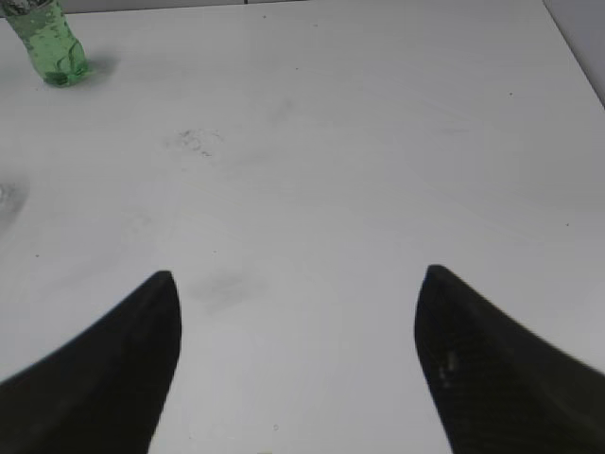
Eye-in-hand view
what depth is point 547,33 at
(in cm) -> The camera is 55.7 centimetres from point 547,33.
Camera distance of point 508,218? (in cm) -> 40.1 centimetres.
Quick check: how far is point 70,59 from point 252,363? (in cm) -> Approximately 43.2 centimetres.
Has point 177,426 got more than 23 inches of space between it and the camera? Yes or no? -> No
